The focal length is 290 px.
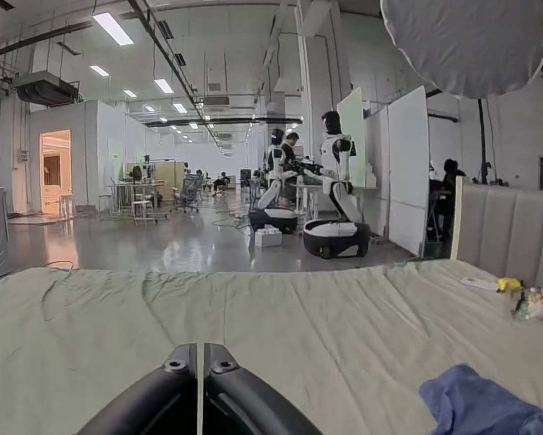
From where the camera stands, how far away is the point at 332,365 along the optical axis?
518mm

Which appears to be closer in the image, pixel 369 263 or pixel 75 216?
pixel 369 263

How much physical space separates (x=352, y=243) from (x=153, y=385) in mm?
3046

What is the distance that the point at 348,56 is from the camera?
20.618ft

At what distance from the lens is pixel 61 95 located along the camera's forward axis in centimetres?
524.7

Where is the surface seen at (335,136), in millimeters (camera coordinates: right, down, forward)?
(708, -851, 2978)

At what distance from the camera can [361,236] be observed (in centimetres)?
299.8

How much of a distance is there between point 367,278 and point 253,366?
2.149 feet

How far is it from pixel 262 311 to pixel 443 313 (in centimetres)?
52.9

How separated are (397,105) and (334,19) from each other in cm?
415.2

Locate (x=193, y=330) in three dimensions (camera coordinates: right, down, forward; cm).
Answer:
(-17.2, 26.5, 61.6)

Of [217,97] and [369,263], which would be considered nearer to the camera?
[369,263]

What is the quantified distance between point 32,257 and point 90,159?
402.8 cm

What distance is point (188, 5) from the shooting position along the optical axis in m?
5.145

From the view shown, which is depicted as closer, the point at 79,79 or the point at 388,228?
the point at 388,228

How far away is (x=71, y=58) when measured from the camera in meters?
5.463

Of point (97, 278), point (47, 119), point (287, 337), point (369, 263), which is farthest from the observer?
point (47, 119)

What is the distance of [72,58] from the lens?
17.936 feet

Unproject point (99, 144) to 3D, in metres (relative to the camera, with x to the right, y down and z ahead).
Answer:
(-4.077, -1.837, 5.896)

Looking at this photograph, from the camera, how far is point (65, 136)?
5796 millimetres

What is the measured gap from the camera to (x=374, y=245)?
11.528 ft

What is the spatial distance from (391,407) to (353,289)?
54.4 cm

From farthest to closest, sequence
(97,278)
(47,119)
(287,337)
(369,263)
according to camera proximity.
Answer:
(47,119), (369,263), (97,278), (287,337)
